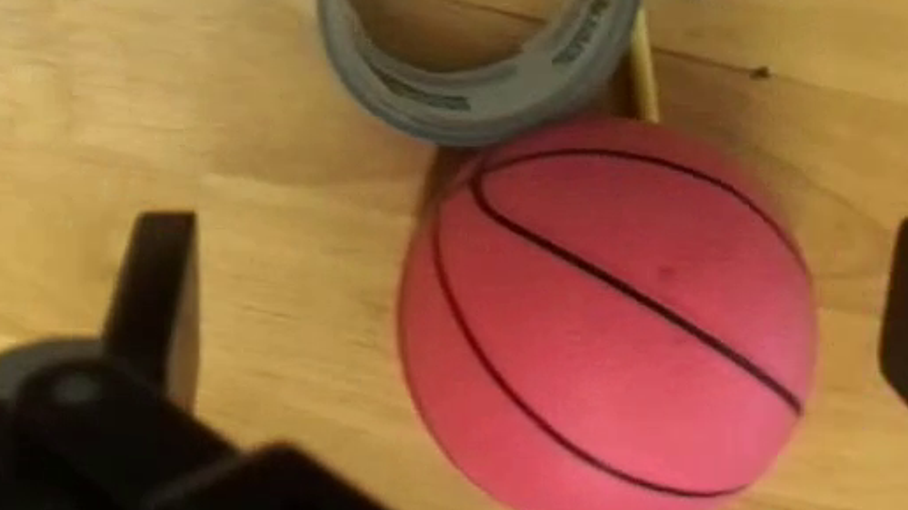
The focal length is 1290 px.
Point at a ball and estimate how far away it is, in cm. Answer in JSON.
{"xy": [607, 297], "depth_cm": 32.5}
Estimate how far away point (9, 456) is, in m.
0.11
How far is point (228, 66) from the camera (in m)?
0.42
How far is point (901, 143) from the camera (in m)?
0.42
